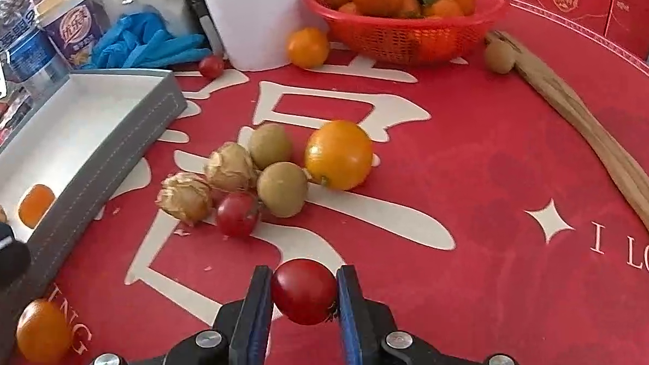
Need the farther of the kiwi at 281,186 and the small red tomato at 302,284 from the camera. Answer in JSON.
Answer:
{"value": "kiwi"}
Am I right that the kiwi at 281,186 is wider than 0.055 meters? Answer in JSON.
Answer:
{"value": false}
